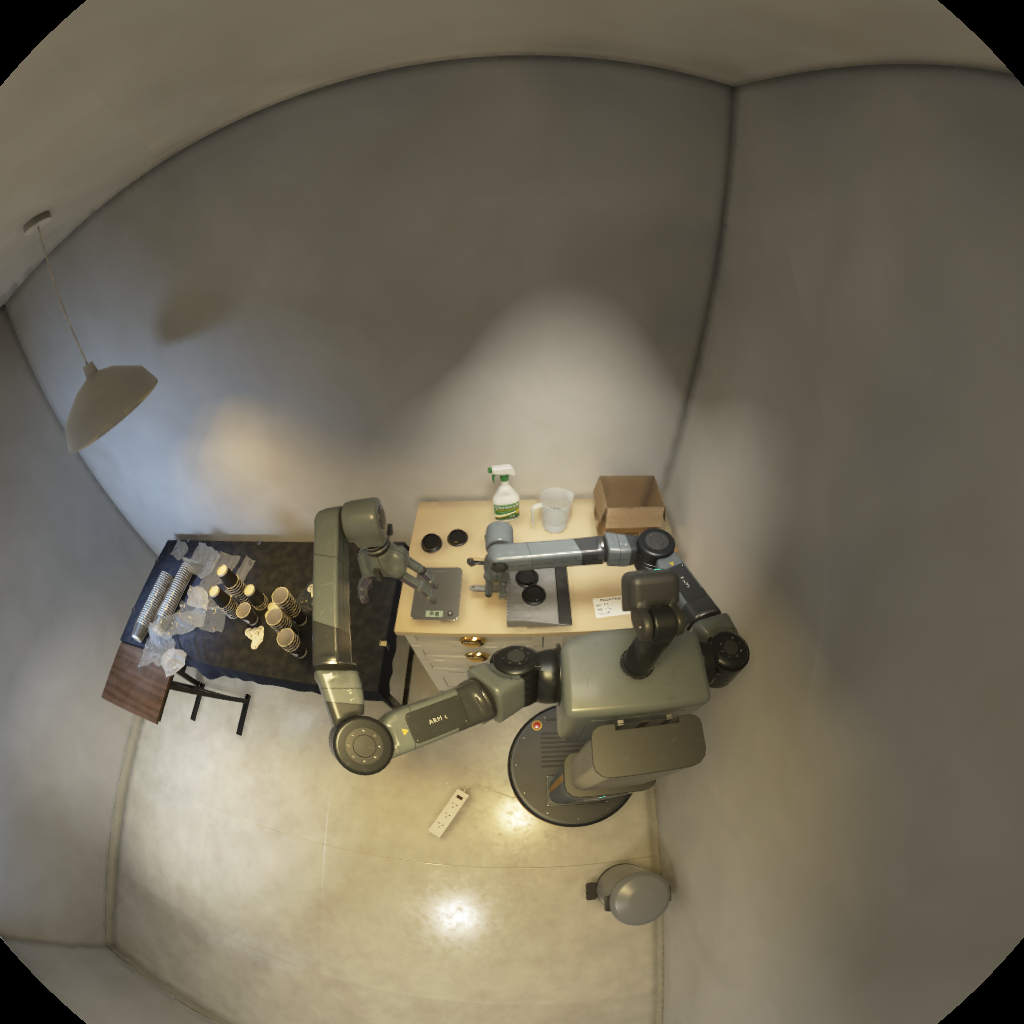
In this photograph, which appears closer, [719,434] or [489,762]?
[719,434]

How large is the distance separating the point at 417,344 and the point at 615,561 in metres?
0.896

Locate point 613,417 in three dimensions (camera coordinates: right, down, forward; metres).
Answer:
(0.367, -0.342, 1.393)

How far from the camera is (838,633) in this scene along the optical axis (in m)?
0.575

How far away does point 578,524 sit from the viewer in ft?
5.226

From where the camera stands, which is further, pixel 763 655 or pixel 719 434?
pixel 719 434

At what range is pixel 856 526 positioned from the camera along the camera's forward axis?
0.545 metres

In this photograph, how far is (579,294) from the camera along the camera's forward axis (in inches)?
41.89

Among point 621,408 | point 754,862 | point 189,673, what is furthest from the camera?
point 189,673

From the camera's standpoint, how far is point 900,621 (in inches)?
16.38

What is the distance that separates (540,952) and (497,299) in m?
2.636

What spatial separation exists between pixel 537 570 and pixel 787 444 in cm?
93.4

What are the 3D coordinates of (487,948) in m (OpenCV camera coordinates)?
(-0.111, 1.986, 1.040)

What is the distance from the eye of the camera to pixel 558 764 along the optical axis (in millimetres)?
1497

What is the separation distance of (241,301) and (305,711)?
2.056 m

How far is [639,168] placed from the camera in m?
0.764

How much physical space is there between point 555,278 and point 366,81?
0.821 meters

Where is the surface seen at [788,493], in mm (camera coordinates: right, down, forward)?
(635, -42, 770)

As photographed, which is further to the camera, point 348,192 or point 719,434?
point 719,434

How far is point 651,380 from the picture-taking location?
4.180ft

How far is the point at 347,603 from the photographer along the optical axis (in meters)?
0.699

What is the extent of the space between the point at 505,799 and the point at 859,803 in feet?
5.304

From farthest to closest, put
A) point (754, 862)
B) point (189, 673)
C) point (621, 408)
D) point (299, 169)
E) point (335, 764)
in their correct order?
point (189, 673) > point (335, 764) > point (621, 408) > point (299, 169) > point (754, 862)
